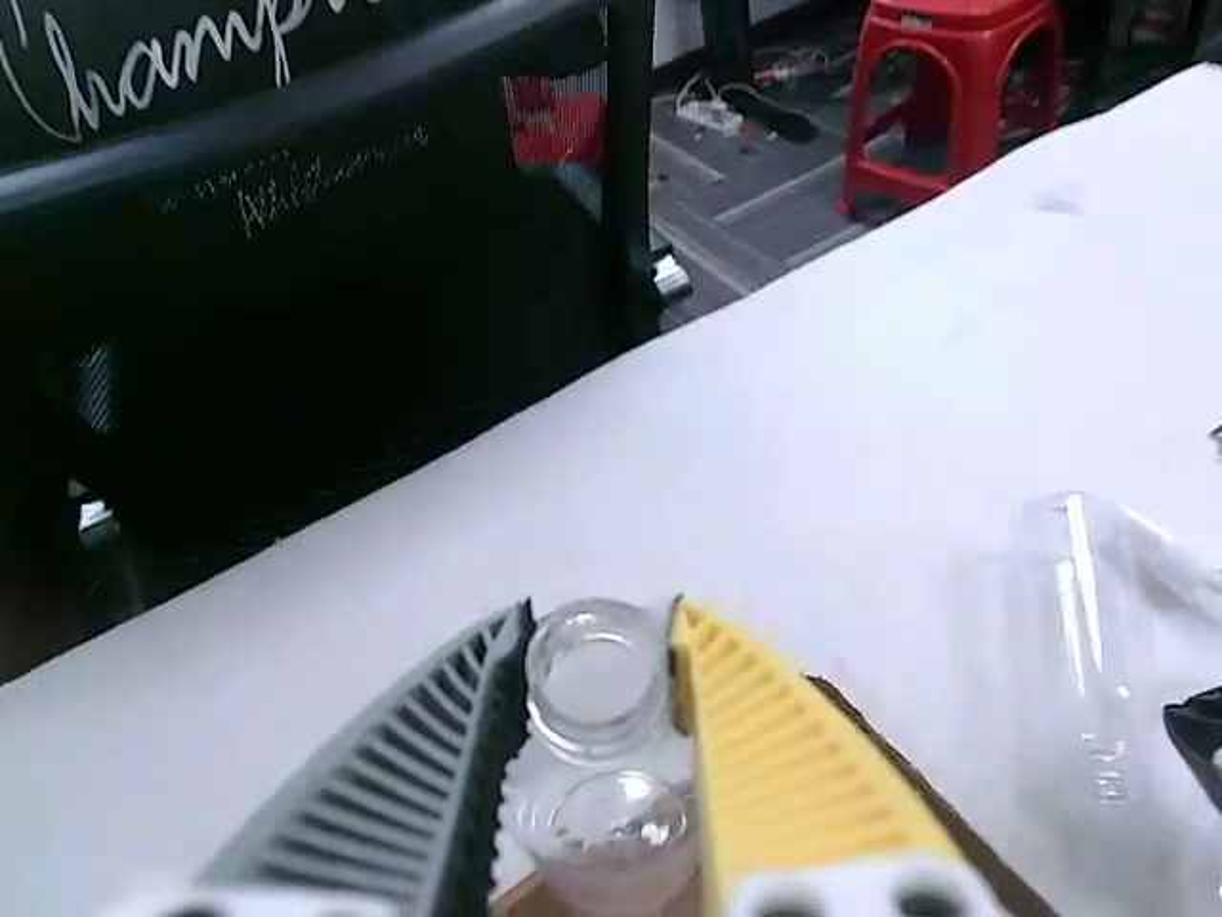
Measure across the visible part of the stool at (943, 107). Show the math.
Real size ≈ 32.0 cm
Edge pixels: (850, 107), (1056, 107)
Size in pixels = 1056 - 850 = 206 px
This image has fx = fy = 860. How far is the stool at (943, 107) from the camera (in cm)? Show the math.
Distance = focal length * real size / size in pixels = 860 * 32.0 / 206 = 133.6 cm
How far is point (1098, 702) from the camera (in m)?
0.302
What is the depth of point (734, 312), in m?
0.473
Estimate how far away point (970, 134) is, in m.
1.300
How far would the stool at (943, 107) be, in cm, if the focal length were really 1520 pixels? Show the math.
Distance = focal length * real size / size in pixels = 1520 * 32.0 / 206 = 236.1 cm
